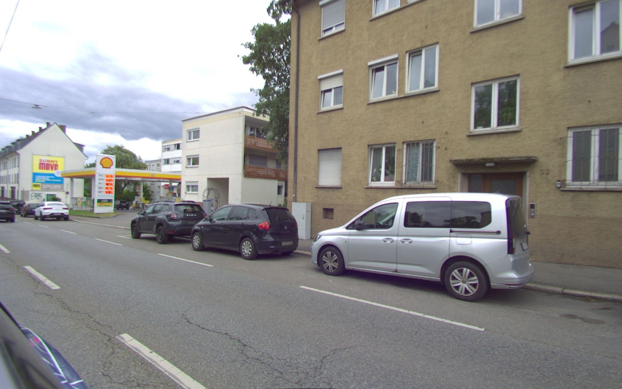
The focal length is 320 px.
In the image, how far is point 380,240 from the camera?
20.6ft

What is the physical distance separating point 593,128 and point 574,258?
116 inches

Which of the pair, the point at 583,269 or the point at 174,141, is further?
the point at 174,141

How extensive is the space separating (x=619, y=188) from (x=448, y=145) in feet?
12.4

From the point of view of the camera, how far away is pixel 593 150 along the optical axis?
24.4 feet

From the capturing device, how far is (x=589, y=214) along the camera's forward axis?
7.36m

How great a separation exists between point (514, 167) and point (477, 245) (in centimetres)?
437

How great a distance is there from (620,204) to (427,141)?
15.2 ft

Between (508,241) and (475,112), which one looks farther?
(475,112)

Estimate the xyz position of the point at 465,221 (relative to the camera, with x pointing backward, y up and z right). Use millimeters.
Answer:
(-5318, -449, 2611)

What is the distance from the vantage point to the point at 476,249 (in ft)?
16.9

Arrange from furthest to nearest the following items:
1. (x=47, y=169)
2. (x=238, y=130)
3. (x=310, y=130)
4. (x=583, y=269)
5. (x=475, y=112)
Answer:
1. (x=47, y=169)
2. (x=238, y=130)
3. (x=310, y=130)
4. (x=475, y=112)
5. (x=583, y=269)

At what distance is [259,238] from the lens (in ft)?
29.0

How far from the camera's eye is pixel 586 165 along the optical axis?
24.5ft

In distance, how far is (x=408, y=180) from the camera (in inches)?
408

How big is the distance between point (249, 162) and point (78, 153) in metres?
55.3

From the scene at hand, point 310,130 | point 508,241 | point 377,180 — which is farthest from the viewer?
point 310,130

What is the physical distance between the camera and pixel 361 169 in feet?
37.3

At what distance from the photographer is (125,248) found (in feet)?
36.9

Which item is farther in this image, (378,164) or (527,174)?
(378,164)

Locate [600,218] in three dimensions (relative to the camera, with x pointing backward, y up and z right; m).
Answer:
(-7.26, -0.54, 6.61)

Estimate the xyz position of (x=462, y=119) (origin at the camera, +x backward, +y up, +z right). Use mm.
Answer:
(-9213, 2039, 4461)

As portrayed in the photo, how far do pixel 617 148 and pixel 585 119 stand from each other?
2.89ft
